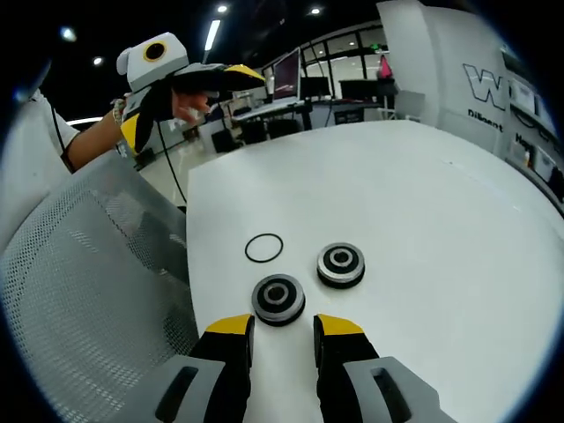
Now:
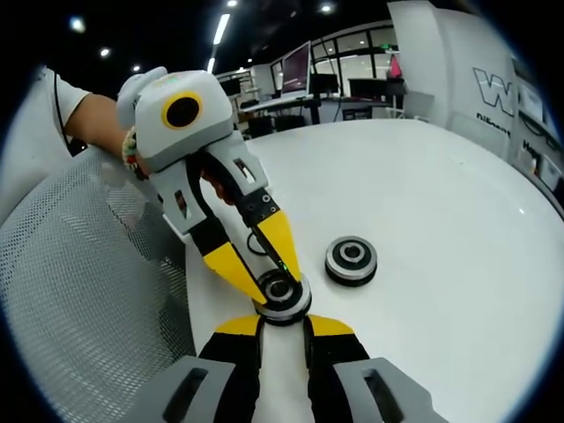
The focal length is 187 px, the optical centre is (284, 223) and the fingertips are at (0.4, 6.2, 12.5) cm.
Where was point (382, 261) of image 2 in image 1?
[372, 263]
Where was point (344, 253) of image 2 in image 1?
[333, 258]
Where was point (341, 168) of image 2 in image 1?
[333, 175]
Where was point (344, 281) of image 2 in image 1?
[333, 284]
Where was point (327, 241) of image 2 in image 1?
[318, 248]
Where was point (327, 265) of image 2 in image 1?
[318, 270]
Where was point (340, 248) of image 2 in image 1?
[330, 254]
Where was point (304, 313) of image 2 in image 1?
[300, 314]
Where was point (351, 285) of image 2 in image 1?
[340, 287]
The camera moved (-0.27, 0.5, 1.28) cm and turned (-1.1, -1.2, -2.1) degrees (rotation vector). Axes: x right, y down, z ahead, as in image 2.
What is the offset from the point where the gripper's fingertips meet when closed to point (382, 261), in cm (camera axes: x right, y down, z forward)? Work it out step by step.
Same point in image 1: (372, 263)
Lens distortion: too large to triangulate
Estimated depth ≈ 14.9 cm
Right of the camera ≈ 8.9 cm
Down from the camera ≈ 3.4 cm
From the fingertips = (right, down, depth) - fingertips = (8.9, 3.4, 14.9) - (0.4, 6.2, 12.5) = (8.5, -2.8, 2.4) cm
If I closed now, would that point be between the fingertips? no
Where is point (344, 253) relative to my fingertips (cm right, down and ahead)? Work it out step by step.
Same point in image 1: (333, 258)
Lens distortion: small
Without the rotation = (333, 258) rotated by (1.1, 1.2, 2.1) degrees = (336, 256)
Parallax in x = 336 - 344 = -8 px, too small to triangulate
Estimated depth ≈ 13.7 cm
Right of the camera ≈ 4.6 cm
Down from the camera ≈ 2.3 cm
From the fingertips = (right, down, depth) - fingertips = (4.6, 2.3, 13.7) - (0.4, 6.2, 12.5) = (4.2, -3.9, 1.2) cm
If I closed now, would that point be between the fingertips? no
